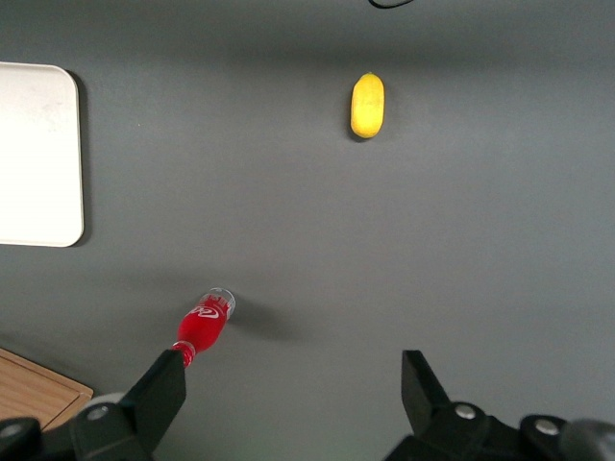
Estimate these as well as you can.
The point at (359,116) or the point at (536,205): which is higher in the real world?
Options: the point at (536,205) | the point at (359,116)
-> the point at (359,116)
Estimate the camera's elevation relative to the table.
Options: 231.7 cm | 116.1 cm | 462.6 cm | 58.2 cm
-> 58.2 cm
